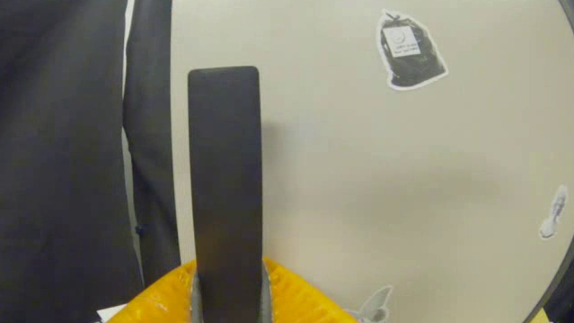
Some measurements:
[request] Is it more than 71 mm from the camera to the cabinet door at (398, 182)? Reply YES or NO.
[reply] YES
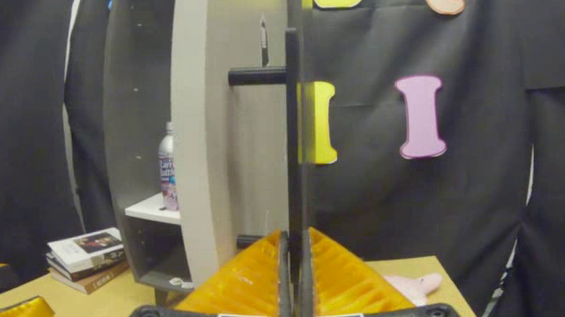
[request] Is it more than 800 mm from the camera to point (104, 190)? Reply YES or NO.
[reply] YES
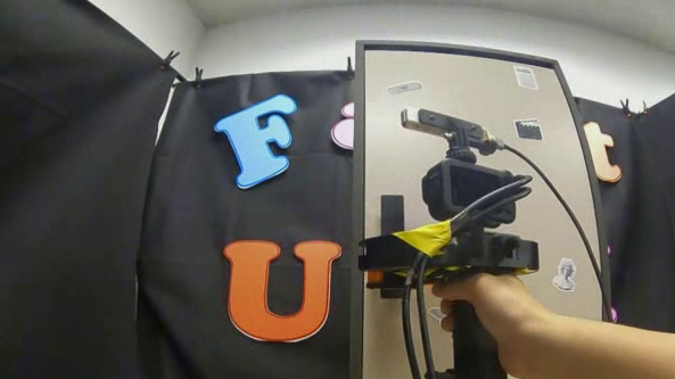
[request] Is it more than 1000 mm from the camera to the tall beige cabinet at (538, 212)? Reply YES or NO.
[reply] NO
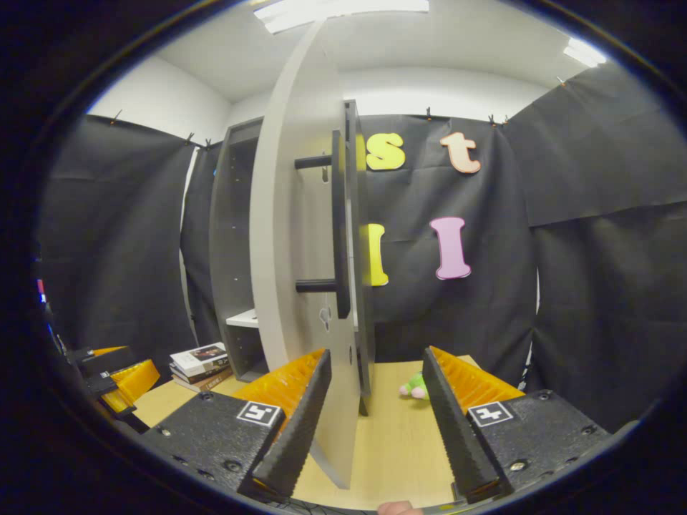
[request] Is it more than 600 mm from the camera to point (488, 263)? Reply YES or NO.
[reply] YES
